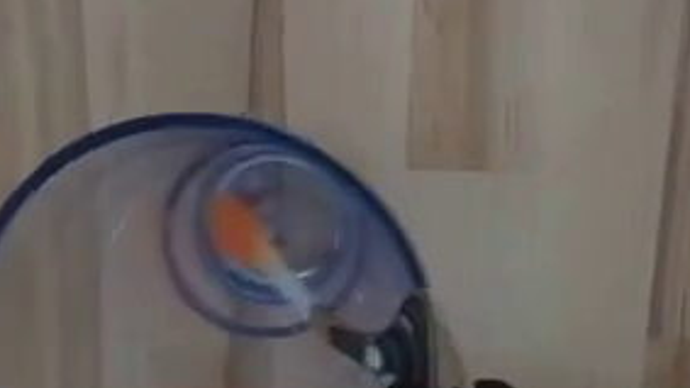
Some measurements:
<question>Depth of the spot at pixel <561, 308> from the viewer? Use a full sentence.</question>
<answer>From where the picture was taken, the spot at pixel <561, 308> is about 285 millimetres away.</answer>
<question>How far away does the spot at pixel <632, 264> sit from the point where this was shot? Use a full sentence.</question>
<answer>Seen from the camera, the spot at pixel <632, 264> lies at a depth of 282 millimetres.</answer>
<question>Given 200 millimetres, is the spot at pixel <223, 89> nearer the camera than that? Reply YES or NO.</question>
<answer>NO</answer>
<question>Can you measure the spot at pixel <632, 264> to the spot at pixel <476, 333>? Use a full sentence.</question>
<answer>The distance of the spot at pixel <632, 264> from the spot at pixel <476, 333> is about 62 millimetres.</answer>
